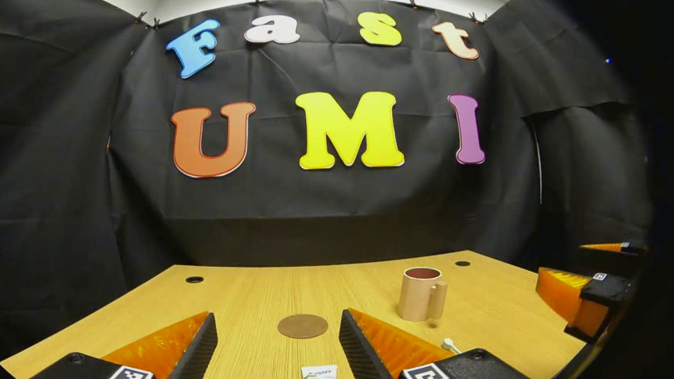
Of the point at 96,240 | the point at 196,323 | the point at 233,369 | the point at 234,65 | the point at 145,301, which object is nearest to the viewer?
the point at 196,323

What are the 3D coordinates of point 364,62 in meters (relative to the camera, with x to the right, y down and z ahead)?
(0.126, -0.526, 0.829)

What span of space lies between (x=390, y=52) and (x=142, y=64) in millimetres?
949

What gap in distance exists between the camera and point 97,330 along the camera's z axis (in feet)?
0.721

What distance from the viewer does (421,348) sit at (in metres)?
0.094

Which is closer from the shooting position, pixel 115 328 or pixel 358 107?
pixel 115 328

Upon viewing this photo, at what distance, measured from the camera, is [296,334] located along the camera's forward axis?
0.361 meters

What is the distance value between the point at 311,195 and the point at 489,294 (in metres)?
0.584

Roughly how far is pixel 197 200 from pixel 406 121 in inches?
28.85

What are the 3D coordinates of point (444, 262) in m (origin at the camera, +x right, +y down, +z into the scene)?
(0.361, 0.252, 0.745)

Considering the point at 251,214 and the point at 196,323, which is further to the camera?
the point at 251,214

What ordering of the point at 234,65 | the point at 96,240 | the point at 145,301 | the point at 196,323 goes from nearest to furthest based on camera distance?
the point at 196,323, the point at 145,301, the point at 96,240, the point at 234,65

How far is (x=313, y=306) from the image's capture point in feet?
1.550

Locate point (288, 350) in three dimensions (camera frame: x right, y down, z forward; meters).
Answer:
(-0.061, 0.278, 0.311)

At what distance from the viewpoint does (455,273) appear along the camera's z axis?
2.097ft

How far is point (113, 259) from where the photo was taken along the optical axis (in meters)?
0.510

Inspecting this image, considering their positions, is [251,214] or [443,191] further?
[443,191]

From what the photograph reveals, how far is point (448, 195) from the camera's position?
835 mm

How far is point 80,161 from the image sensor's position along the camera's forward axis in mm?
443

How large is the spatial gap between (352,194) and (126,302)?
0.694 m

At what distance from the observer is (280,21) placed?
0.798 meters

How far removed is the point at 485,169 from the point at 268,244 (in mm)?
837

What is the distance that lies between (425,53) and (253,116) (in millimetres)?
759
